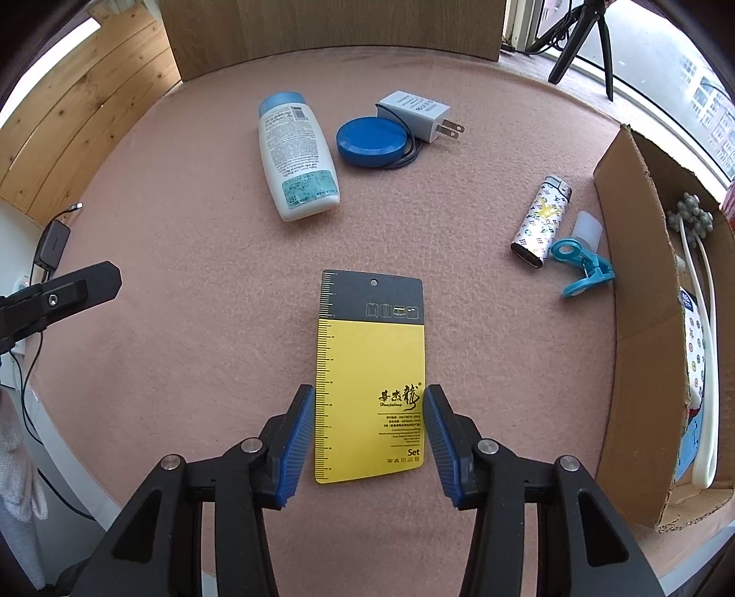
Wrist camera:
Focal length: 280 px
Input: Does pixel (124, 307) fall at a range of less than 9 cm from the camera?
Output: no
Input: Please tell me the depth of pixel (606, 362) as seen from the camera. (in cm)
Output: 12.7 cm
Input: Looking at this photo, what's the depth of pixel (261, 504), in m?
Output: 0.061 m
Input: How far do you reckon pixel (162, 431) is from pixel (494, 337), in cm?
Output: 21.0 cm
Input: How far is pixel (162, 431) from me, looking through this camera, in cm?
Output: 13.9 cm
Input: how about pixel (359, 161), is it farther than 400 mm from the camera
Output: no
